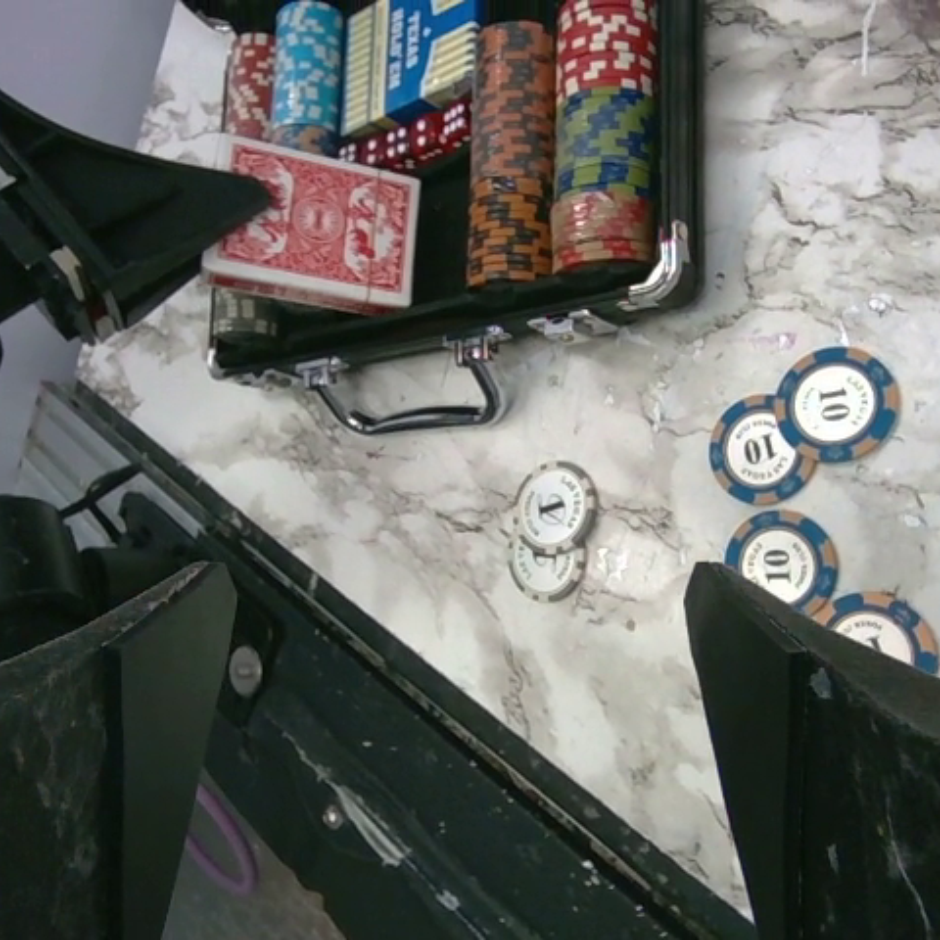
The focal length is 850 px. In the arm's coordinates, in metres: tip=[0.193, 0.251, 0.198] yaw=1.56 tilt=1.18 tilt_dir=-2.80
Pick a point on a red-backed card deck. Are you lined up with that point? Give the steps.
Red-backed card deck: at (324, 253)
Where the gripper would land, going straight down: (829, 601)
Gap right in the picture ≈ -0.178 m
Gap up in the picture ≈ 0.152 m
Picture right, in the arm's axes = (cos(yaw), sin(yaw)) = (cos(1.56), sin(1.56)) = (0.011, 1.000)
Picture up, in the arm's axes = (-sin(yaw), cos(yaw)) = (-1.000, 0.011)
Move = gap right · picture right + gap up · picture up = -0.178 · (0.011, 1.000) + 0.152 · (-1.000, 0.011) = (-0.154, -0.176) m
New position = tip + move = (0.193, 0.251) + (-0.154, -0.176) = (0.039, 0.075) m
Length of the move = √((-0.154)² + (-0.176)²) = 0.234 m
Lined up (within 0.02 m)? 0.234 ≥ 0.02, so no
